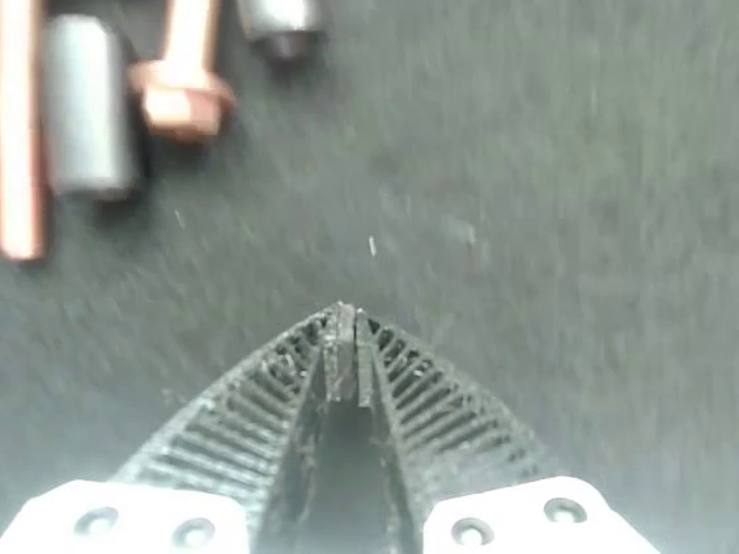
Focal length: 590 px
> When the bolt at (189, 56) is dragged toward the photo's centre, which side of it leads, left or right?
right
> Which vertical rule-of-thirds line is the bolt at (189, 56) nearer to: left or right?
left
